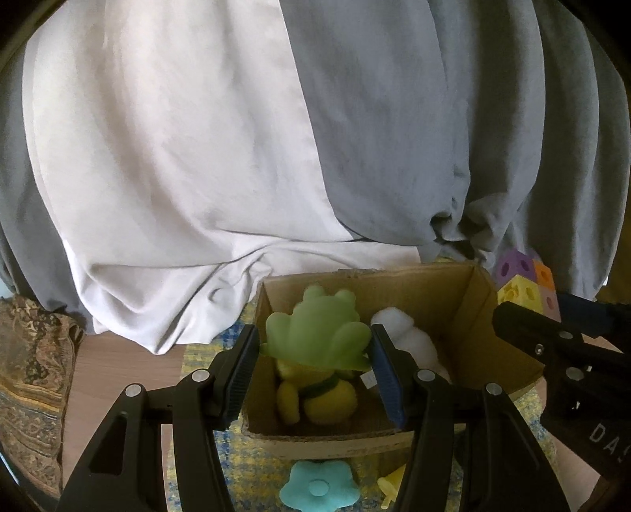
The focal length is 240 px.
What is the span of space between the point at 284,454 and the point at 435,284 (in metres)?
0.213

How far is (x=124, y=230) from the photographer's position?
21.1 cm

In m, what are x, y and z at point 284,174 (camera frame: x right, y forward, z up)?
(-0.041, 0.312, 0.125)

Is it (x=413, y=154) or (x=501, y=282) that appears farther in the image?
(x=413, y=154)

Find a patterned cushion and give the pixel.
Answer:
(28, 374)

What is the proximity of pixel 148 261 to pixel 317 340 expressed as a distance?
26.5cm

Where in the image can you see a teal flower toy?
(319, 486)

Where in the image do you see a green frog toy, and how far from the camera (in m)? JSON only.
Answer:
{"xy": [315, 331], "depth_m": 0.099}

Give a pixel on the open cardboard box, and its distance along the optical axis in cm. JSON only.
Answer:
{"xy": [454, 288], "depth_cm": 23.5}

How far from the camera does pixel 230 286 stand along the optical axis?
14.88 inches

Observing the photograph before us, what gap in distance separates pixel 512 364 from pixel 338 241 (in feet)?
1.056

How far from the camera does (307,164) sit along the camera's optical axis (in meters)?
0.331

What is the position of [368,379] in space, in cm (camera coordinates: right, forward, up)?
(5.4, 22.4, -11.4)

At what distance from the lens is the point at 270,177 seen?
0.289 m

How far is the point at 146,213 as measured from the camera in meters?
0.227

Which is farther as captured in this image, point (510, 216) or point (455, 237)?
point (455, 237)

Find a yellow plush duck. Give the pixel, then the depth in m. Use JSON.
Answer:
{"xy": [315, 397], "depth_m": 0.216}

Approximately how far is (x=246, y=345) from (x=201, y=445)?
54 mm

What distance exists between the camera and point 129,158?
19.6 centimetres

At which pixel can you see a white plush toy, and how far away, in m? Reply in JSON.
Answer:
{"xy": [410, 338], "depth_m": 0.238}

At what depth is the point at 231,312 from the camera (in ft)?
1.183

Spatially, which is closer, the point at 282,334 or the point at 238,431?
the point at 282,334

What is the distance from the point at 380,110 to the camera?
0.744ft
